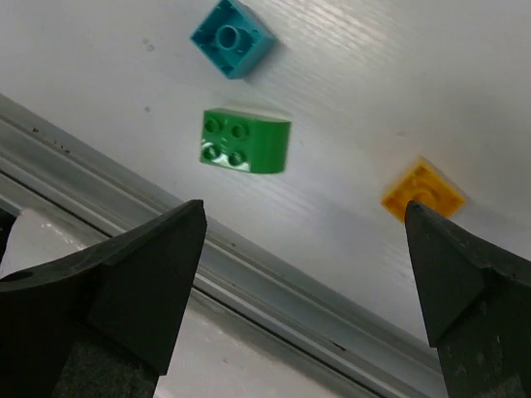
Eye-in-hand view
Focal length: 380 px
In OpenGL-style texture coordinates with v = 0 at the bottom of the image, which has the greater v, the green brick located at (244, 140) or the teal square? the teal square
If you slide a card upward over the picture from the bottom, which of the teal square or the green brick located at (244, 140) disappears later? the teal square
